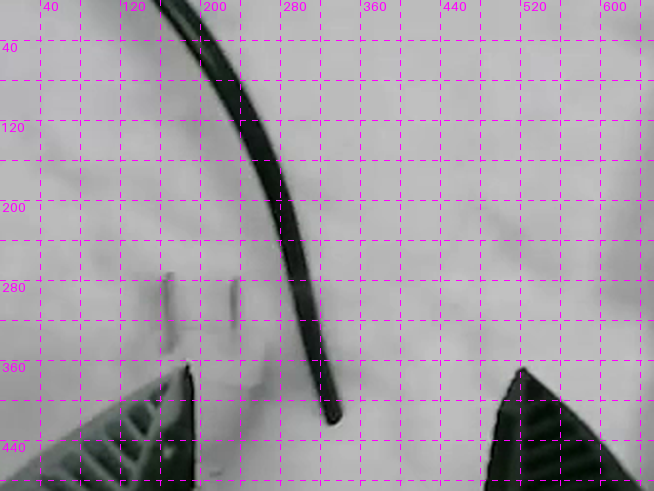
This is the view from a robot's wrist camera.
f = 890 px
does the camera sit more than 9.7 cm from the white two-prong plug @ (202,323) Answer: yes
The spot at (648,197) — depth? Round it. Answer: The camera is 17 cm from the spot at (648,197).
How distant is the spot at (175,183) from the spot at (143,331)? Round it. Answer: I'd say 3 cm.
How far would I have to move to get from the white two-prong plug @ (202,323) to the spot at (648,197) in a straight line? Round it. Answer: 8 cm or so.
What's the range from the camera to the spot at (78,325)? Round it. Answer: Looks like 17 cm.
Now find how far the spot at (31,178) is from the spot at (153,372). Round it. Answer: approx 5 cm
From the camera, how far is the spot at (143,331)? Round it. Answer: About 17 cm.
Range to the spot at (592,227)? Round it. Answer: It's roughly 17 cm from the lens.
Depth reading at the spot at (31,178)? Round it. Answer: Somewhere near 16 cm.
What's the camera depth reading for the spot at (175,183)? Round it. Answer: That's 16 cm.
